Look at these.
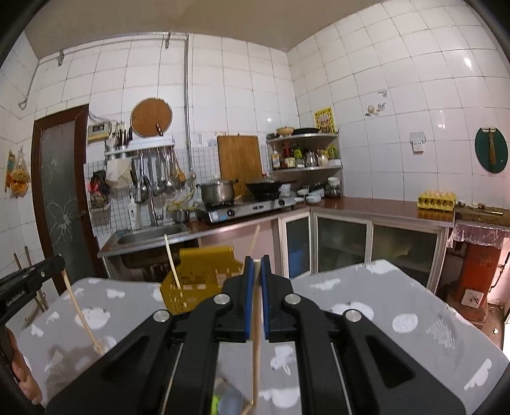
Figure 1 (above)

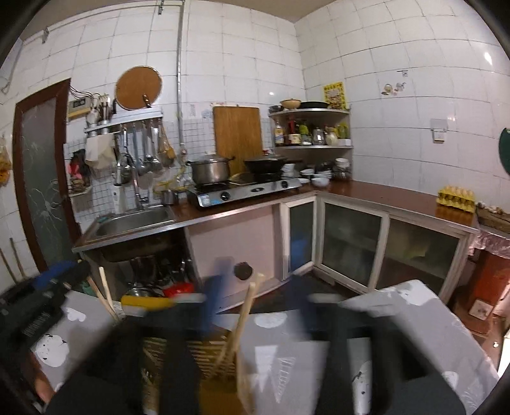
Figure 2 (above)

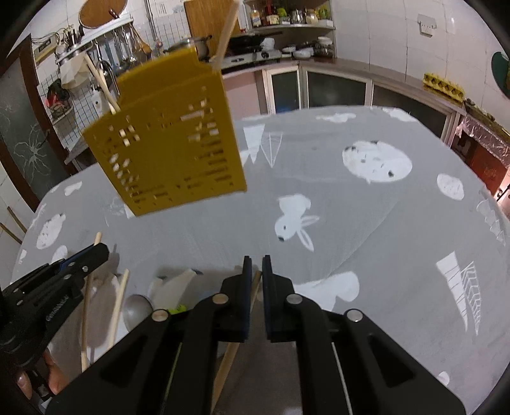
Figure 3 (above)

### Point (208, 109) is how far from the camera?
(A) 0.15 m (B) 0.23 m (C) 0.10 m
(A) 0.15 m

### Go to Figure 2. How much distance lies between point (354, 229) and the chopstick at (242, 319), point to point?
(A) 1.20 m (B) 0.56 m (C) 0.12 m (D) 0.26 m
(A) 1.20 m

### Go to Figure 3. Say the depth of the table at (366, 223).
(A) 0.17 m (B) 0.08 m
(A) 0.17 m

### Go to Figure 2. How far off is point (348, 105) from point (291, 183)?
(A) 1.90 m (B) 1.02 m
(B) 1.02 m

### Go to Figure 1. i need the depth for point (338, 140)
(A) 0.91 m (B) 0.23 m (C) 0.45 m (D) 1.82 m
(D) 1.82 m

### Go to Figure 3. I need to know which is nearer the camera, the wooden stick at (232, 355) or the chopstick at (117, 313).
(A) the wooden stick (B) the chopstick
(A) the wooden stick

